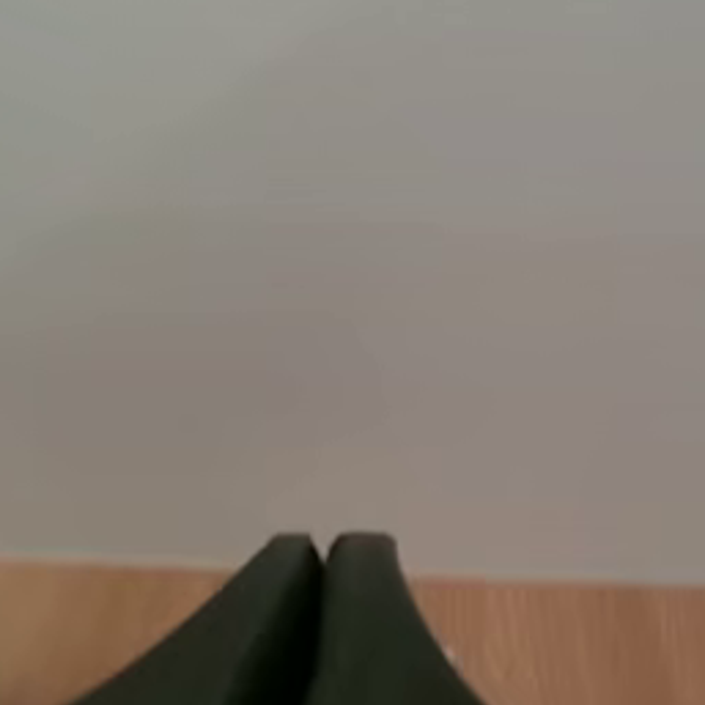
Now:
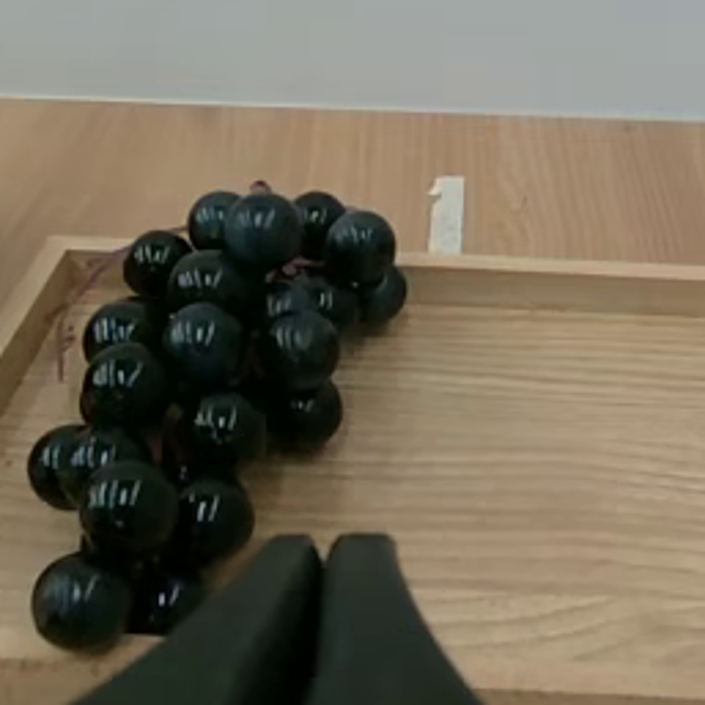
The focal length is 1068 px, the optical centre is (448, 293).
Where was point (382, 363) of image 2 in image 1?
out of view
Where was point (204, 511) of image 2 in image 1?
out of view
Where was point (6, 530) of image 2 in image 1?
out of view
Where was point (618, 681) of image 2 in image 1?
out of view
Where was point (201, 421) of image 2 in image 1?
out of view
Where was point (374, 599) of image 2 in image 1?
on the gripper
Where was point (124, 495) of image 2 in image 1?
out of view
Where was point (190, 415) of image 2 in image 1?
out of view
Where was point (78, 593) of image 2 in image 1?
out of view
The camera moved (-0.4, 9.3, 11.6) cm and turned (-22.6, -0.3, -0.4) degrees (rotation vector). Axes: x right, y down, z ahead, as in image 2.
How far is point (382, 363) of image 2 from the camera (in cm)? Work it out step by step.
Match in image 1: out of view, so can't triangulate
Depth by eye ≈ 32.7 cm
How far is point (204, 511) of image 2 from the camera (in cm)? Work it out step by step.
Match in image 1: out of view, so can't triangulate
Depth by eye ≈ 23.8 cm
